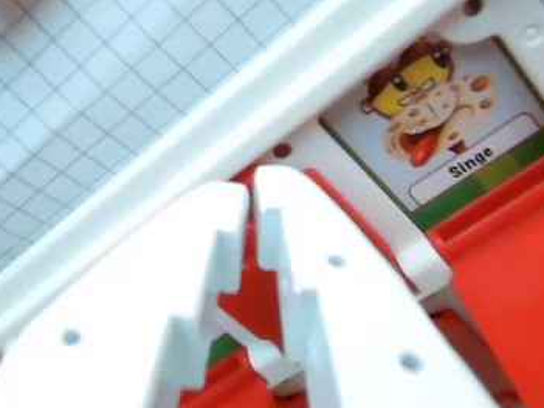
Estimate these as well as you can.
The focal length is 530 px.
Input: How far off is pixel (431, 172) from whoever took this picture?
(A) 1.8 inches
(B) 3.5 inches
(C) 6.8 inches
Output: (B)
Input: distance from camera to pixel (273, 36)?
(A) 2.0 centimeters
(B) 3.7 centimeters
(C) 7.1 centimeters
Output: (C)
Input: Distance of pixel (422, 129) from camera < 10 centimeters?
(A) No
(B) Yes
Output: (B)
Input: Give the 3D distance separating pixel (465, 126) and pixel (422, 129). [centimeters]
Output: 0.6 centimeters
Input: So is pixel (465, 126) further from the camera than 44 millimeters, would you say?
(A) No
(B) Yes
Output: (B)
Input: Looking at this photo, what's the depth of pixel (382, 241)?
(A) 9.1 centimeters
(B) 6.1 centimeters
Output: (A)
